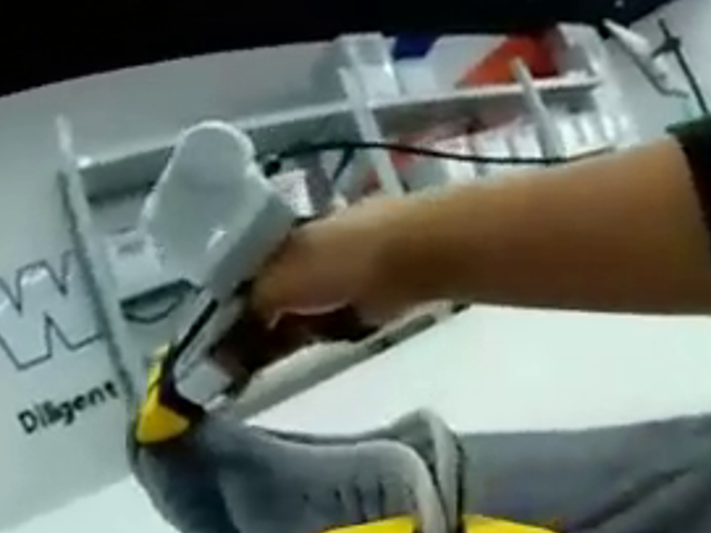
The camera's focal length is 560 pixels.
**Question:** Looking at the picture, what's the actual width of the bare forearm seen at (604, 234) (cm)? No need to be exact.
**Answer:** 7

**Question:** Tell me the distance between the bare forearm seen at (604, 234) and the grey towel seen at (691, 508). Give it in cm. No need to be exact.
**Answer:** 14

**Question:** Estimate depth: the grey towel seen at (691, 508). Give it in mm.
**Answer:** 237

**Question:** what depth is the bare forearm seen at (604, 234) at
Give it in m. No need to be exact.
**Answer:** 0.26

